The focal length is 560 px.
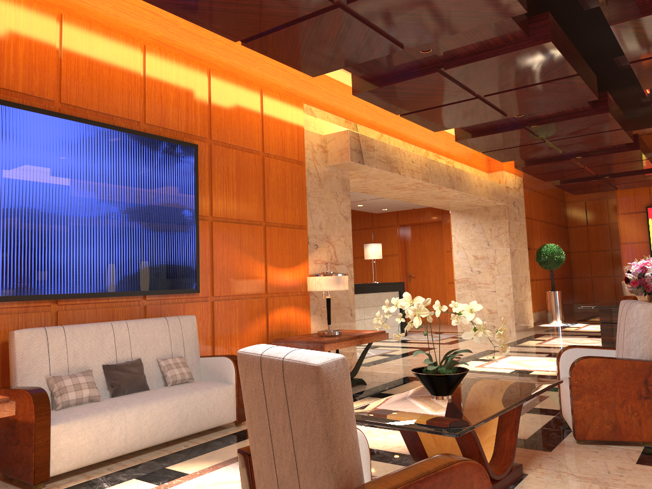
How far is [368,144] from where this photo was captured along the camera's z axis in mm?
7749

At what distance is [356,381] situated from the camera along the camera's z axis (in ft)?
20.8

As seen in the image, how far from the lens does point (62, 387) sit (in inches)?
152

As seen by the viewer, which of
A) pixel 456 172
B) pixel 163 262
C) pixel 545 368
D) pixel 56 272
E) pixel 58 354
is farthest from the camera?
pixel 456 172

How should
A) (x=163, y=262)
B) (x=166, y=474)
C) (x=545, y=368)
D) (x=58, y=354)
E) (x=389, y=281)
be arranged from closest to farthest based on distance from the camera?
(x=166, y=474)
(x=58, y=354)
(x=163, y=262)
(x=545, y=368)
(x=389, y=281)

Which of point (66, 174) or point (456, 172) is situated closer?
point (66, 174)

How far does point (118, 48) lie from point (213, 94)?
113 centimetres

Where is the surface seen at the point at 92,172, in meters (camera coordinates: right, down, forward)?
(-1.91, -0.41, 4.61)

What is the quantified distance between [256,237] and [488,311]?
7.71m

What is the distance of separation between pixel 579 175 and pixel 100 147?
10409 millimetres

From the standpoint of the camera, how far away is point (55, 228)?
4.31m

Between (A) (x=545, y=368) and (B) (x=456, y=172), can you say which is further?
(B) (x=456, y=172)

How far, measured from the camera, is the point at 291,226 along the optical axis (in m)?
6.74

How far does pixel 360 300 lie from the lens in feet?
35.4

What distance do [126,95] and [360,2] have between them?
2.23m

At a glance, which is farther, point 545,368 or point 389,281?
point 389,281

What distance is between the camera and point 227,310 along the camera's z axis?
5.75 m

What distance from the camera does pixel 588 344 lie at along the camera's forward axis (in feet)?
30.9

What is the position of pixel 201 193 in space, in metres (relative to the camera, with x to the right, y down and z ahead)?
(-1.24, -0.28, 5.61)

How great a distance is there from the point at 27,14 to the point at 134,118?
44.7 inches

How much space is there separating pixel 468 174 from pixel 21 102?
8083 millimetres

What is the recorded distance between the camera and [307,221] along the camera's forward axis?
7.06m

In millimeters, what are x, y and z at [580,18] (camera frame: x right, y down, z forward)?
(2994, -2391, 6642)
